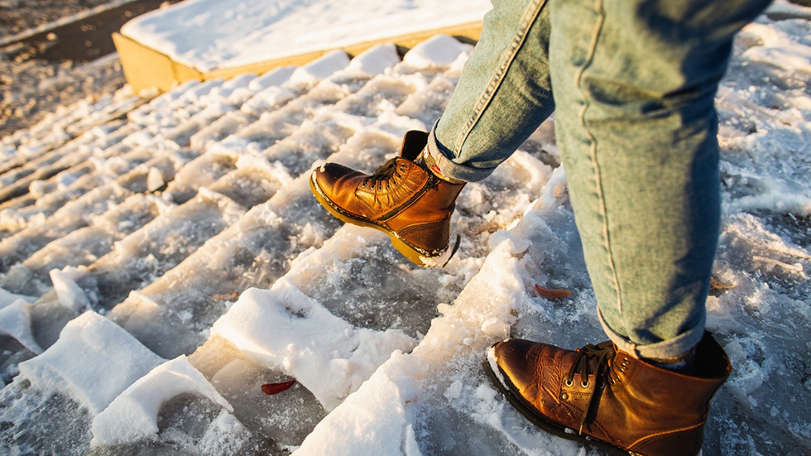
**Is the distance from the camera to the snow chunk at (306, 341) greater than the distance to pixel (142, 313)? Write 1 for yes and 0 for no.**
0

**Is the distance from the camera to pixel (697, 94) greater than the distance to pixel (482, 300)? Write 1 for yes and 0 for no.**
0

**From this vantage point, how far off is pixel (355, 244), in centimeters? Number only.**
137.3

